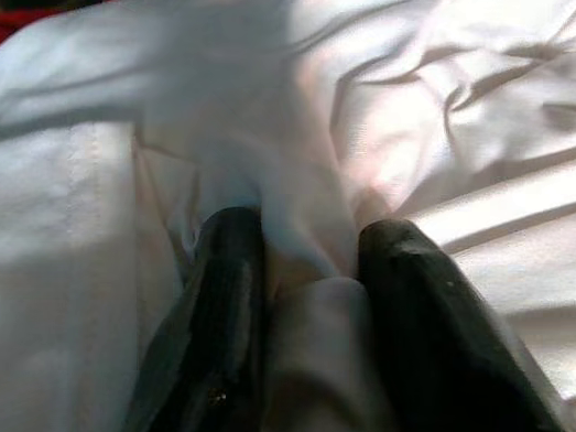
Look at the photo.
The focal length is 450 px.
### Tell me the distance between the camera and point <393, 265>. Use millimetres. A rough figure will do.
Roughly 75 mm.

### Tell me the distance between the camera and point <392, 155>. Use millimetres. A rough figure will do.
Roughly 116 mm.

### Tell me the distance between the camera and point <422, 64>. Use millimetres. A rough figure will do.
Roughly 149 mm.

### Tell me the distance between the camera and point <125, 179>. Use millimetres. A rough figure will do.
Roughly 103 mm.

